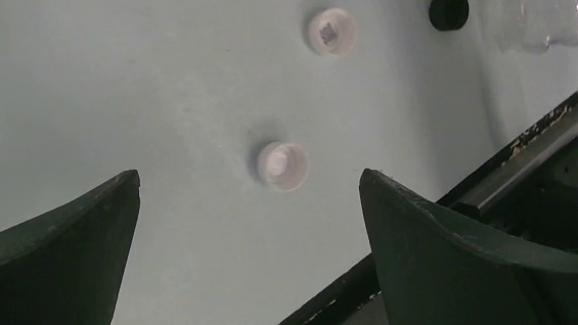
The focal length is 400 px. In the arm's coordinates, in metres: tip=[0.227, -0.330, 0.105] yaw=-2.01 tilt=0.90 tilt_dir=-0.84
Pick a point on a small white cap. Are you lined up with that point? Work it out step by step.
Small white cap: at (283, 167)
Where the gripper would land if it went straight down: (181, 151)
Gap right in the image ≈ 0.069 m
Gap up in the image ≈ -0.014 m
Image right, in the arm's axes = (cos(yaw), sin(yaw)) = (cos(-2.01), sin(-2.01)) = (-0.425, -0.905)
Image up, in the arm's axes = (-sin(yaw), cos(yaw)) = (0.905, -0.425)
Move = gap right × image right + gap up × image up = 0.069 × (-0.425, -0.905) + (-0.014) × (0.905, -0.425) = (-0.042, -0.056) m
Target = tip + move = (0.227, -0.330) + (-0.042, -0.056) = (0.185, -0.386) m
Distance to move = √((-0.042)² + (-0.056)²) = 0.070 m
Lined up (within 0.02 m)? 0.070 ≥ 0.02, so no
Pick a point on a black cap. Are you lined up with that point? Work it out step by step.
Black cap: at (449, 6)
Where the gripper would land if it went straight down: (181, 151)
Gap right in the image ≈ 0.202 m
Gap up in the image ≈ 0.099 m
Image right, in the arm's axes = (cos(yaw), sin(yaw)) = (cos(-2.01), sin(-2.01)) = (-0.425, -0.905)
Image up, in the arm's axes = (-sin(yaw), cos(yaw)) = (0.905, -0.425)
Move = gap right × image right + gap up × image up = 0.202 × (-0.425, -0.905) + 0.099 × (0.905, -0.425) = (0.004, -0.225) m
Target = tip + move = (0.227, -0.330) + (0.004, -0.225) = (0.231, -0.555) m
Distance to move = √(0.004² + (-0.225)²) = 0.225 m
Lined up (within 0.02 m)? 0.225 ≥ 0.02, so no
